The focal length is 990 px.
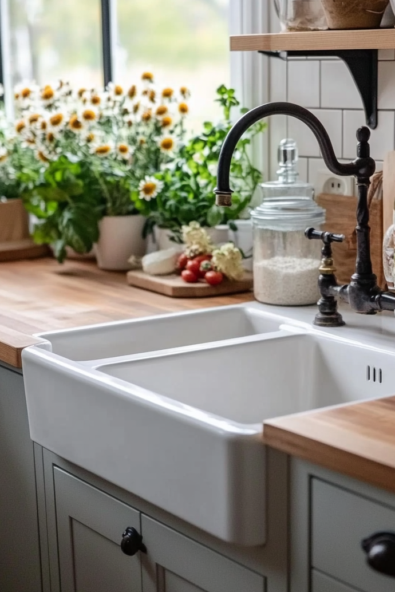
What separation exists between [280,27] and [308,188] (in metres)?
0.43

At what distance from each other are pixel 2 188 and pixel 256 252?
116cm

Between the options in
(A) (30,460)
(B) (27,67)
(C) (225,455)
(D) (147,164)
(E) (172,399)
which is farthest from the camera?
(B) (27,67)

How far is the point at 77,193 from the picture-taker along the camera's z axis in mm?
2532

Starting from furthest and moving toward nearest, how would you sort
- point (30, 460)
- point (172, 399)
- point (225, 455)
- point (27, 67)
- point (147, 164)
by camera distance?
1. point (27, 67)
2. point (147, 164)
3. point (30, 460)
4. point (172, 399)
5. point (225, 455)

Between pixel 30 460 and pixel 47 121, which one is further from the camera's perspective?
pixel 47 121

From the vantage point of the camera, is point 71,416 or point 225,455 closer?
point 225,455

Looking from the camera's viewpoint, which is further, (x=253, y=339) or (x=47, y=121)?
(x=47, y=121)

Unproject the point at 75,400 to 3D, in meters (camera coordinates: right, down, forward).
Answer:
(-0.19, 0.16, 1.57)

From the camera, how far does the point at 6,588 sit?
2.06 meters

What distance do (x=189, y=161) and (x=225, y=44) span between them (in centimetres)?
59

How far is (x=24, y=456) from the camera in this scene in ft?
6.11

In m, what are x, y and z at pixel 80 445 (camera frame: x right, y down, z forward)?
(-0.19, 0.24, 1.58)

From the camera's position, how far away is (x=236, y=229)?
2346 mm

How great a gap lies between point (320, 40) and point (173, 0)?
1985 millimetres

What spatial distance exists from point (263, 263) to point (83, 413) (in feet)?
2.04

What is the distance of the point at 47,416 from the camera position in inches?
65.3

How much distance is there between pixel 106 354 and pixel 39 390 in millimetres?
252

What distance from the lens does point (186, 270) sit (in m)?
2.25

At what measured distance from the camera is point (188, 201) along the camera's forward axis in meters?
2.38

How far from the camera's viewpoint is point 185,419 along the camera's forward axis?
52.4 inches

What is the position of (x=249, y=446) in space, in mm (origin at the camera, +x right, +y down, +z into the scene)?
(67, 192, 1271)

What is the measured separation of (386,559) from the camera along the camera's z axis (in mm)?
1112
